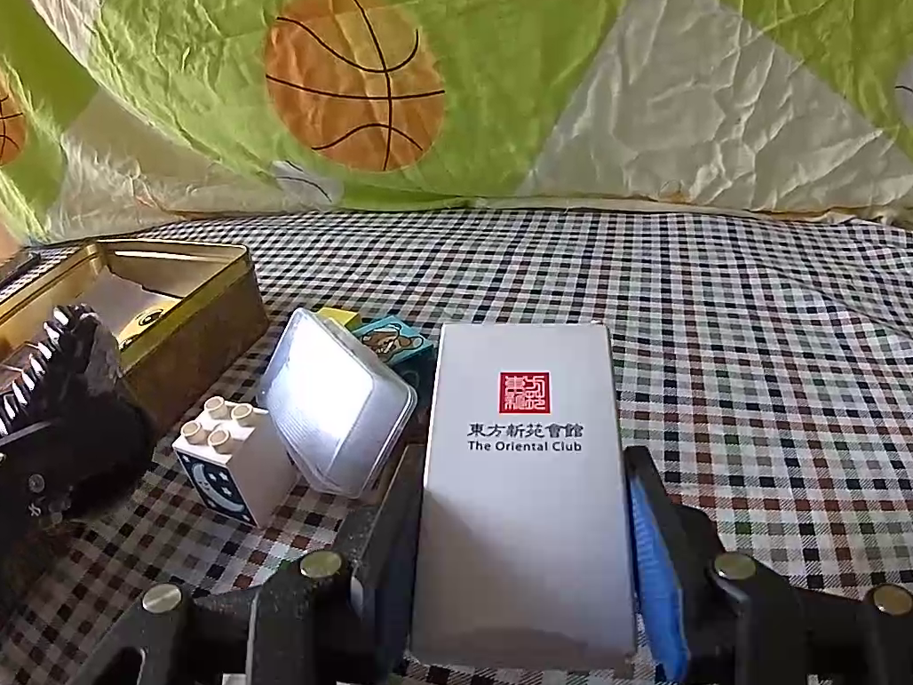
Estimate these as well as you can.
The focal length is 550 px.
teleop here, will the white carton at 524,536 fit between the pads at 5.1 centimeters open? Yes.
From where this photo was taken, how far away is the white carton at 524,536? Approximately 9.7 centimeters.
